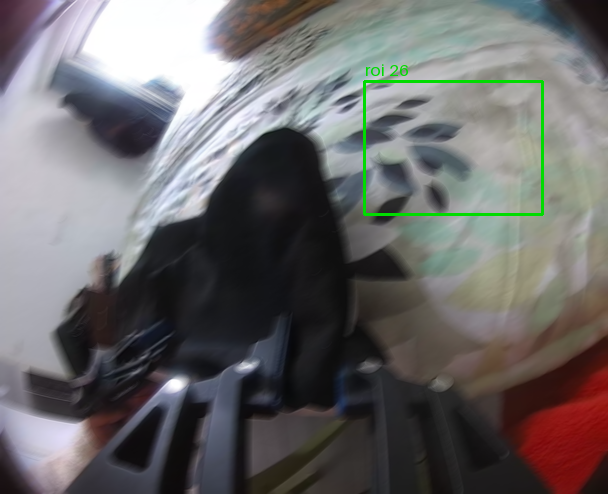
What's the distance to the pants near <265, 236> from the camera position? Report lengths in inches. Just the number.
5.8

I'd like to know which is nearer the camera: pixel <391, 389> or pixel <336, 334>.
pixel <391, 389>

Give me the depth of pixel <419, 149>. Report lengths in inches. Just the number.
5.9

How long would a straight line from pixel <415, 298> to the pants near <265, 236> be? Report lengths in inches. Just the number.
3.9

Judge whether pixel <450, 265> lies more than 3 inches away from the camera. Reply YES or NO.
YES

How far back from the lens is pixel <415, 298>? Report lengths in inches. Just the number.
5.0

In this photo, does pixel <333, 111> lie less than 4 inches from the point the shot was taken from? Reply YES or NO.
NO

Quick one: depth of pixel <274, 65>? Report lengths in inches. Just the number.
17.6

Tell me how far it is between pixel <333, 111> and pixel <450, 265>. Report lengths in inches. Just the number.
8.2

